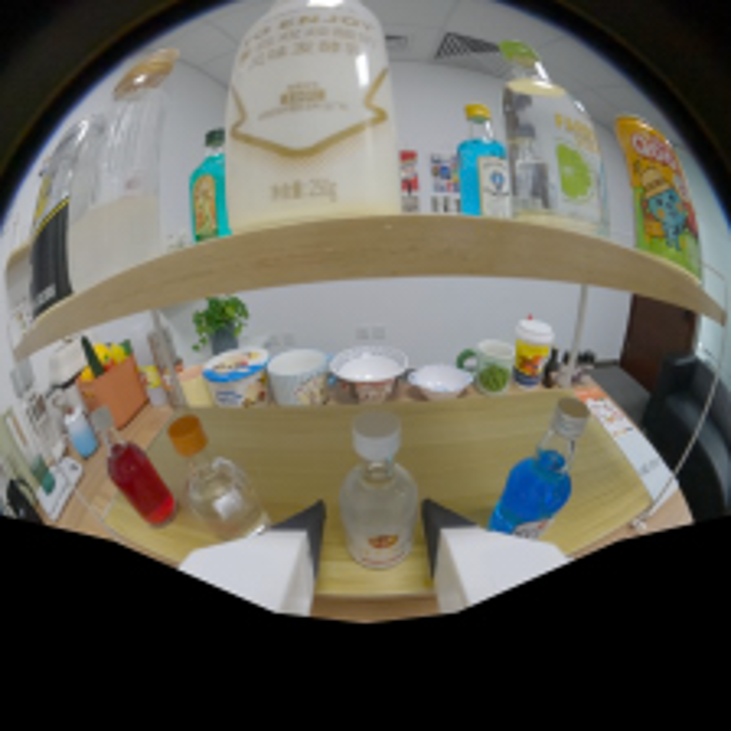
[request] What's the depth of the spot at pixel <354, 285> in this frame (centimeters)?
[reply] About 183.2 centimeters from the camera.
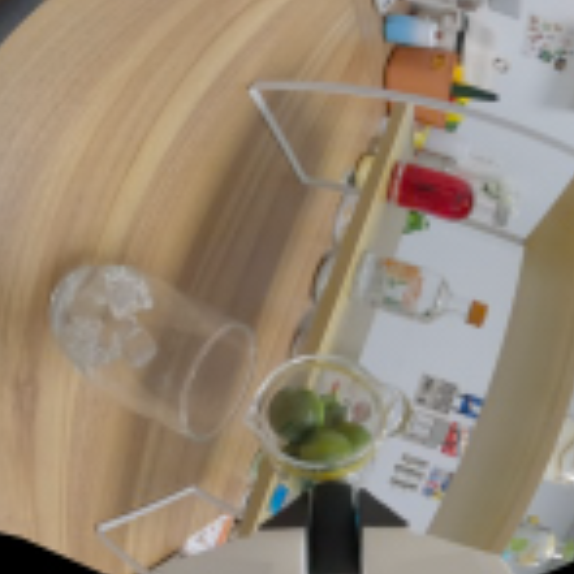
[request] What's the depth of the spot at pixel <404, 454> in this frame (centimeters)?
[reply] About 173.5 centimeters from the camera.
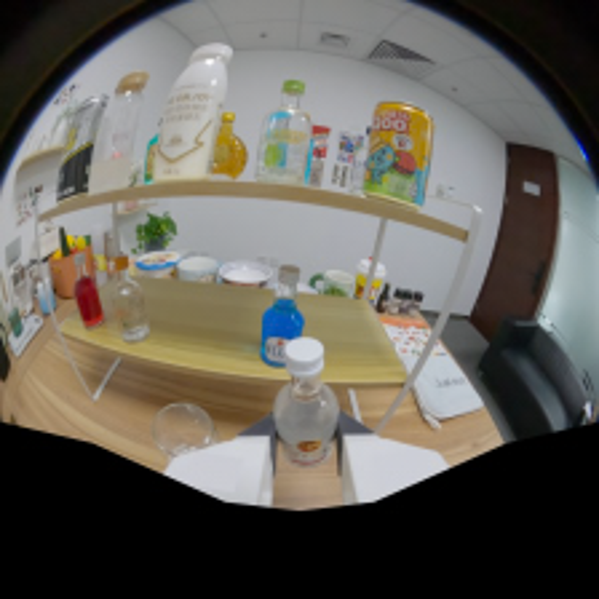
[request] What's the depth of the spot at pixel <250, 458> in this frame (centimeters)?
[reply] About 7.4 centimeters from the camera.
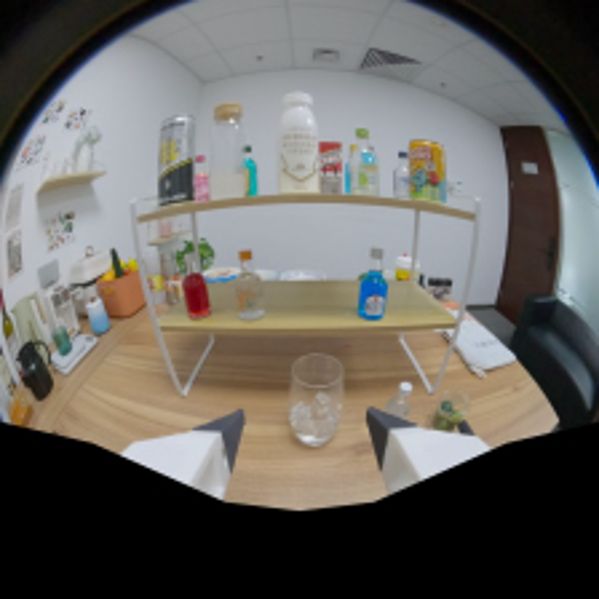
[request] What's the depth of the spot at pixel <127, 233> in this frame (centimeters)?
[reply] About 100.8 centimeters from the camera.
